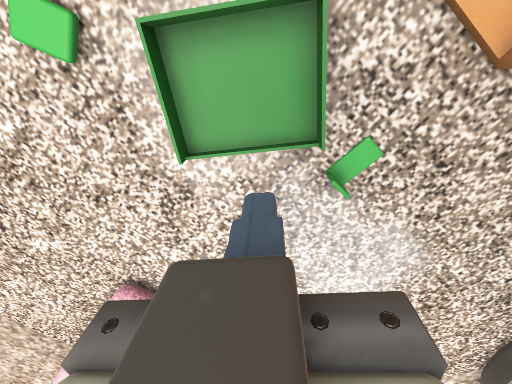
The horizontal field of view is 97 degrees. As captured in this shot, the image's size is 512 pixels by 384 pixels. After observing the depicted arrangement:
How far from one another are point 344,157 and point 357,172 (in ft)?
0.10

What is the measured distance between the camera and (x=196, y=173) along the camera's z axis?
0.33 metres

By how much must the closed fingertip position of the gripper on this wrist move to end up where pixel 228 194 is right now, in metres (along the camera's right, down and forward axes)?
(-0.046, -0.009, 0.187)

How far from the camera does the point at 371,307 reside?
0.206ft

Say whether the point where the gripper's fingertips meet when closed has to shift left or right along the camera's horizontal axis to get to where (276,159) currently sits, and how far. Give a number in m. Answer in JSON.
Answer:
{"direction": "right", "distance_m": 0.024}

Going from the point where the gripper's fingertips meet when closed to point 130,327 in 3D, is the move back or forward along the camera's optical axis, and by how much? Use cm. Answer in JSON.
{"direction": "back", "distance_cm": 9.1}

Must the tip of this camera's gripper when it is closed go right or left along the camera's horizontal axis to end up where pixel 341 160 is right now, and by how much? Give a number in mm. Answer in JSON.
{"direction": "right", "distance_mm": 110}

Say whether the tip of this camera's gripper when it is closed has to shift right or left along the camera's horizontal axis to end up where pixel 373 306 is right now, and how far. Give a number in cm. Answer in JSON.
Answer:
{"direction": "right", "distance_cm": 2.8}

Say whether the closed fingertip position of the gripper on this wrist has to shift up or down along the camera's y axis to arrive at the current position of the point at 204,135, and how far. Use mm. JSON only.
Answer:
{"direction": "up", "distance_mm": 86}

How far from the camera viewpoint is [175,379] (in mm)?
34

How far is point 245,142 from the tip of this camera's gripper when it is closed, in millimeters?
163

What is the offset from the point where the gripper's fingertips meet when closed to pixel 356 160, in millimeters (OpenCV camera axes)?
(129, -54, 145)

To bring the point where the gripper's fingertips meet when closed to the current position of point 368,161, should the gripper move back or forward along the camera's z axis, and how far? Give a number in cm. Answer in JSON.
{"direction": "forward", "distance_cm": 14.5}

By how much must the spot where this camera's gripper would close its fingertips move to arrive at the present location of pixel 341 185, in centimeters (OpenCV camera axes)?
(10.8, -2.1, 14.1)

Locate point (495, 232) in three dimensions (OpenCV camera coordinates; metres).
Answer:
(0.367, 0.062, 0.350)

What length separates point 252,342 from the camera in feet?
0.12

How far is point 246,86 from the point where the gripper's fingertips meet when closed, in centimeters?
17.6

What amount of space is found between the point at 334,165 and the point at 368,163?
0.04 m

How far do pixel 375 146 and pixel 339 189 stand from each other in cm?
7.3

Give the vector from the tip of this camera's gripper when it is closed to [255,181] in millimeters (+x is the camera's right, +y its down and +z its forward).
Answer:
(-5, -28, 174)
